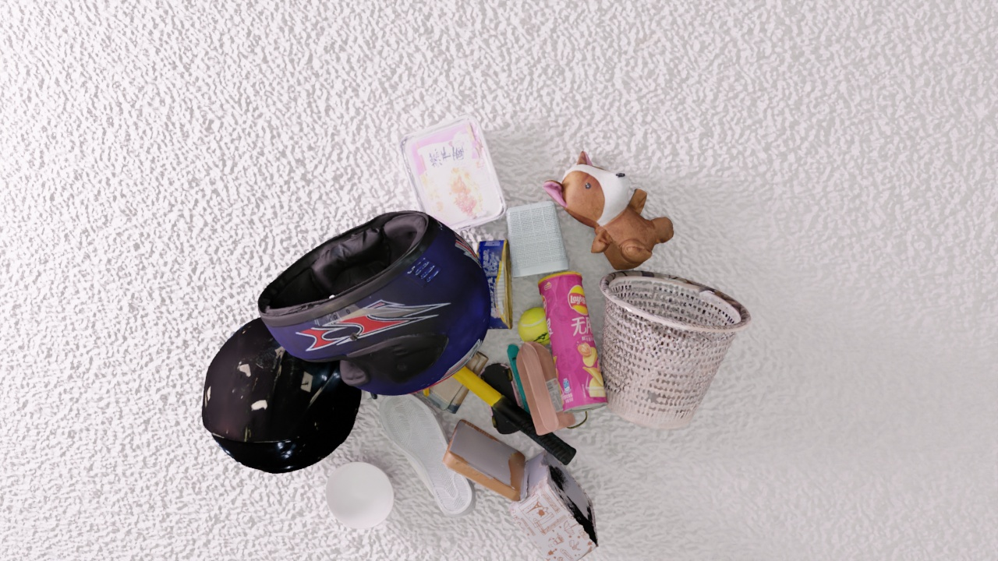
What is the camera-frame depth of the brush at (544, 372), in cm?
112.0
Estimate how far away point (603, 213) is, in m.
1.050
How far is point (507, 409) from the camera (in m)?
1.155
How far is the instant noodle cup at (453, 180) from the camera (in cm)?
115.9
